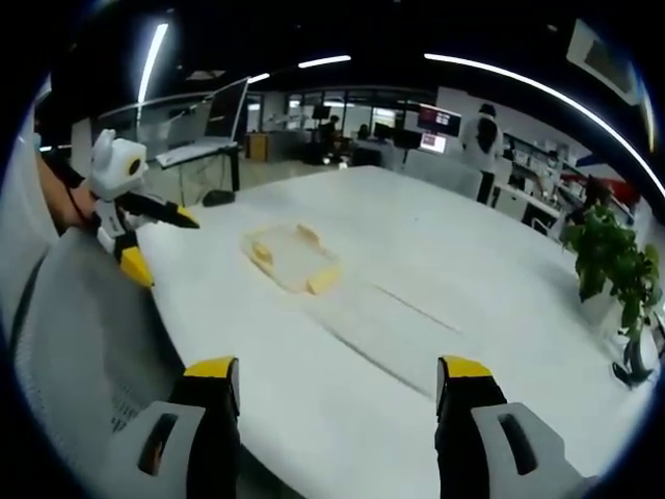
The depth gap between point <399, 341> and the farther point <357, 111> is 3.61 m.
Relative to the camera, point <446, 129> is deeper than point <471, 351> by 2.49 m.
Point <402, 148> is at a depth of 3.72 m.
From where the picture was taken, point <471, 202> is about 0.88 m away.
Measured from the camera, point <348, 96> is 3.82 m away.
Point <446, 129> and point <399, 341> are 3.62 m apart.
